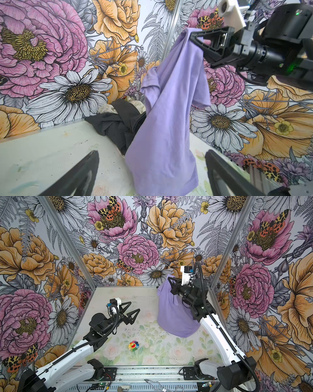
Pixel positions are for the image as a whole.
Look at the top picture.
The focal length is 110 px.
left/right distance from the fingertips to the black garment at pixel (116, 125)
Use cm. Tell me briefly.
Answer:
My estimate is 15.4 cm left.
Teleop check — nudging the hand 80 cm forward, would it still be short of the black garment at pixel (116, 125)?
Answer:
no
